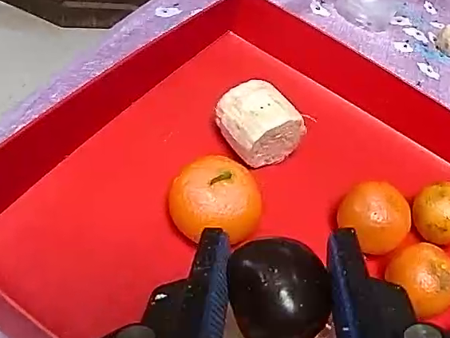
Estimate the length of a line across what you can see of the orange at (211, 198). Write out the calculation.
Actual size: about 3.5 cm
Opposite edges: (168, 196), (260, 201)
Size in the image = sqrt((260 - 168)^2 + (201 - 196)^2) = 92 px
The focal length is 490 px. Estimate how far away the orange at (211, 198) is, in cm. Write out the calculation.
Depth = focal length * actual size / size in the image = 490 * 3.5 / 92 = 18.6 cm
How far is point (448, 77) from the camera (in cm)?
40.6
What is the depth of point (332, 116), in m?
0.289
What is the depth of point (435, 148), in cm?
29.7
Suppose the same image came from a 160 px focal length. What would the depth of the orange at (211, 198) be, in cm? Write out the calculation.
Depth = focal length * actual size / size in the image = 160 * 3.5 / 92 = 6.1 cm
